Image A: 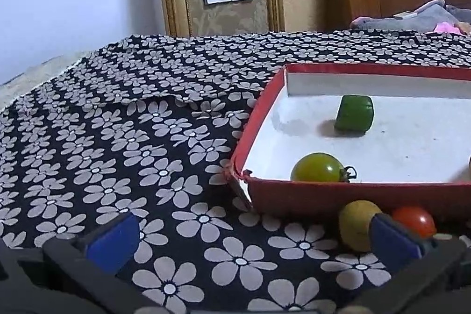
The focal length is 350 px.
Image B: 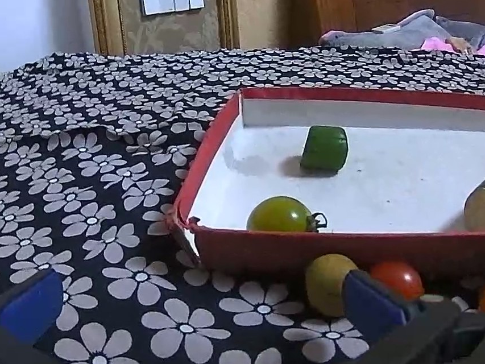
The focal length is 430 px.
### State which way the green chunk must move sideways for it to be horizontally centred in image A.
left

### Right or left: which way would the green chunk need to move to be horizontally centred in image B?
left

